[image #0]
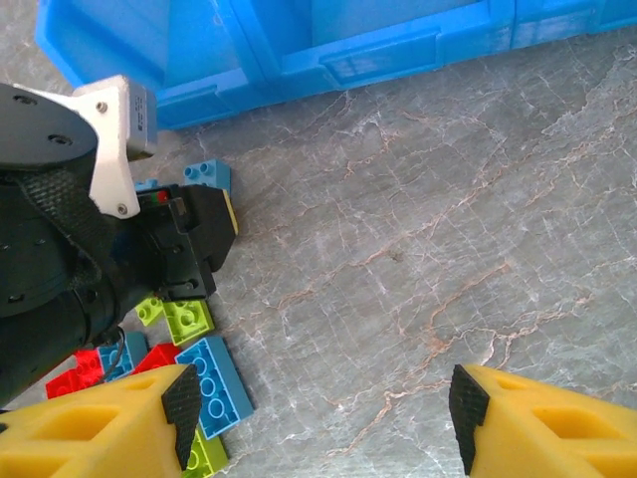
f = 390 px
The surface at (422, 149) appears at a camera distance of 270 millimeters.
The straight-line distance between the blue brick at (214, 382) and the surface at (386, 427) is 123 millimeters.
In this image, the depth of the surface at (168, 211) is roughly 213 millimeters.
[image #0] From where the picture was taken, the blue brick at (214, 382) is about 277 millimeters away.
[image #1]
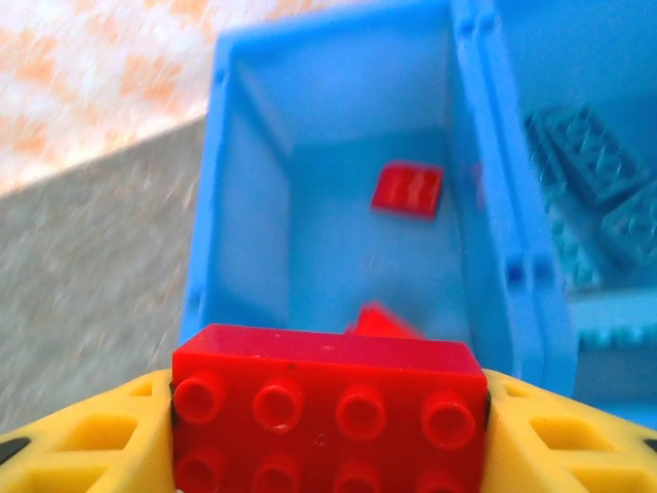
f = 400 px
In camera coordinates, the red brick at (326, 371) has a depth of 71 millimeters.
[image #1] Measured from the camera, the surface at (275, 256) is 280 millimeters away.
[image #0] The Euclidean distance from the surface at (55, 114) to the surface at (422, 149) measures 212 millimeters.
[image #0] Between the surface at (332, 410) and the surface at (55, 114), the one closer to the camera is the surface at (55, 114).
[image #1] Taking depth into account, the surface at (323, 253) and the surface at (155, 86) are 233 millimeters apart.
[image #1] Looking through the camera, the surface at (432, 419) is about 71 millimeters away.
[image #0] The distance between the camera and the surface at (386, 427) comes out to 249 millimeters.
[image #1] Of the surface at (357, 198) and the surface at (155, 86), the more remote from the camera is the surface at (155, 86).
